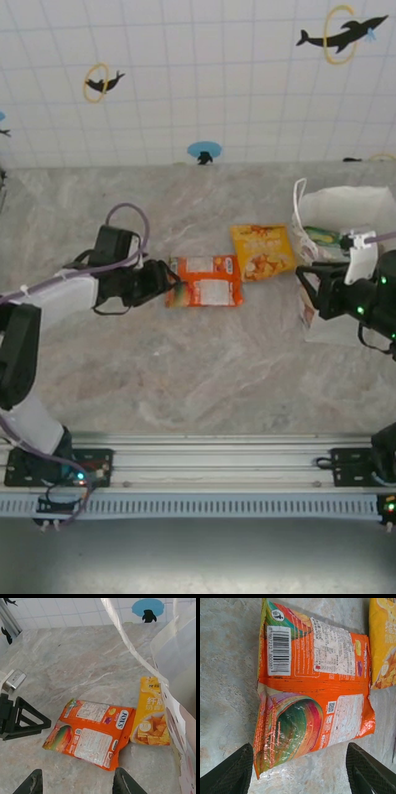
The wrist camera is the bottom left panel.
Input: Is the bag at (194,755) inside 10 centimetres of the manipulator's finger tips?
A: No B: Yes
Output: B
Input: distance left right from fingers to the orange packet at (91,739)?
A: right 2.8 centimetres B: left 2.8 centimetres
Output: A
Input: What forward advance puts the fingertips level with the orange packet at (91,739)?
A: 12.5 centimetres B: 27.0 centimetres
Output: B
